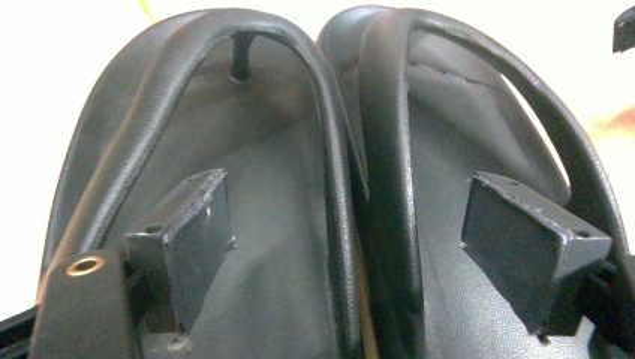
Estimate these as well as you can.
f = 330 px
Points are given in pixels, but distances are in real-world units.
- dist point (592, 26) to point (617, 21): 13.6 cm
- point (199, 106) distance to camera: 19.1 cm
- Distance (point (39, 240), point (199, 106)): 10.0 cm
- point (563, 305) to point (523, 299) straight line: 0.8 cm
